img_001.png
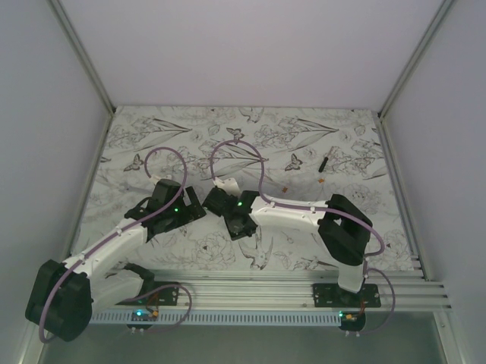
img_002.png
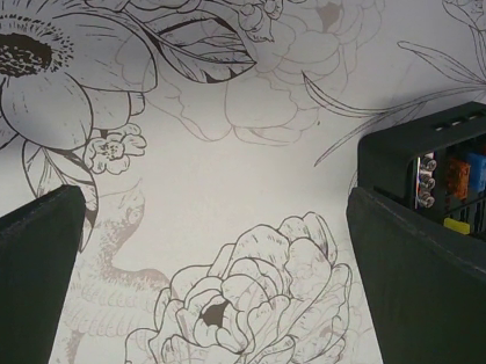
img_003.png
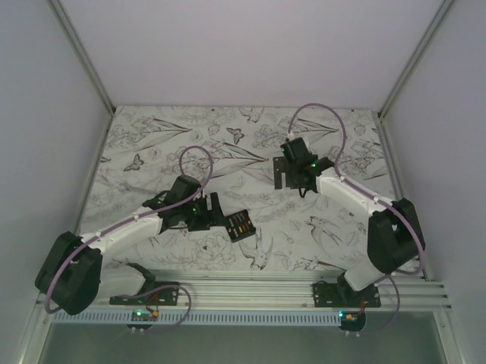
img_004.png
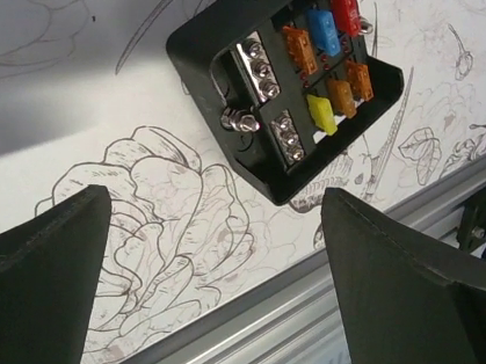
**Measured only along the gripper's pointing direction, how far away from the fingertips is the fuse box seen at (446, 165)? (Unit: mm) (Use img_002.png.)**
54

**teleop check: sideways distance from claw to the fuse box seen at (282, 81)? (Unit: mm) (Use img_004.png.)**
right 31

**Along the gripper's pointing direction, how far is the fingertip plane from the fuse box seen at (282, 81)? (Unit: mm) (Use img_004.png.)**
52

